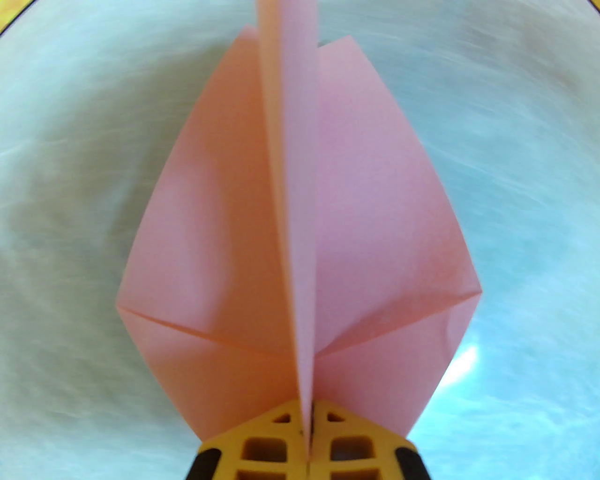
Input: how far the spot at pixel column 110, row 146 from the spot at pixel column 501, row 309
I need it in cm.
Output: Roughly 18.1 cm.
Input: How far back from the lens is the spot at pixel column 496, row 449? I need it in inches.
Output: Looks like 4.3 in.
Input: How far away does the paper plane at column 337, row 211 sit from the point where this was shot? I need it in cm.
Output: Somewhere near 9.8 cm.
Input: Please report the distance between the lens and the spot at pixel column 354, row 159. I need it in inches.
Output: It's about 4.0 in away.
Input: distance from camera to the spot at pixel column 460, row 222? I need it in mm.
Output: Depth: 112 mm.
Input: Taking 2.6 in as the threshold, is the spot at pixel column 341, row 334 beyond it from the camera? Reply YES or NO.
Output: YES
